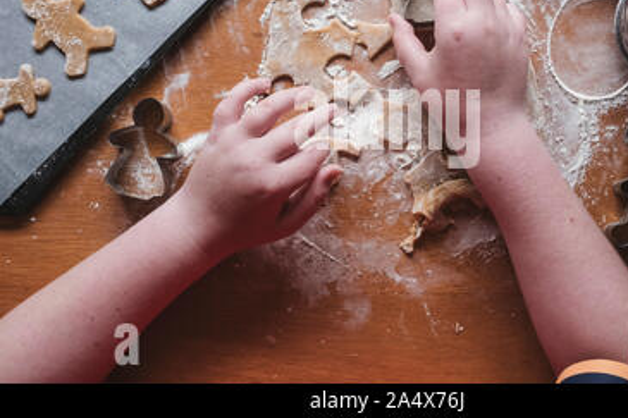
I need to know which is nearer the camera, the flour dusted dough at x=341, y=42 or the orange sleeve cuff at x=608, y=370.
The orange sleeve cuff is closest.
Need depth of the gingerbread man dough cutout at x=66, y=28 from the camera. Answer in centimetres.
Depth: 59.9 cm.
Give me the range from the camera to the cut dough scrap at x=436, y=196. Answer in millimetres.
Looks like 577 mm.
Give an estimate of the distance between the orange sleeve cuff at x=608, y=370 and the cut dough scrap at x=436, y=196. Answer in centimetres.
Around 16.8 cm, point to point.
